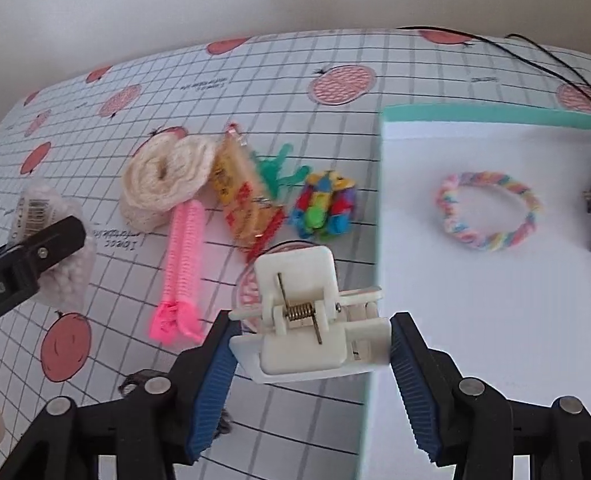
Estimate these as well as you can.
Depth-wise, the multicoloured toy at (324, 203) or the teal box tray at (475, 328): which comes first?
teal box tray
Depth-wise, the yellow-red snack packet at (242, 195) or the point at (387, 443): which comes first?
point at (387, 443)
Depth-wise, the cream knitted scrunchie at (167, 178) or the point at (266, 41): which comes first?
cream knitted scrunchie at (167, 178)
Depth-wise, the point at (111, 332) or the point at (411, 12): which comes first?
point at (111, 332)
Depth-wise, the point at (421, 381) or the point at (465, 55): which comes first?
point at (421, 381)
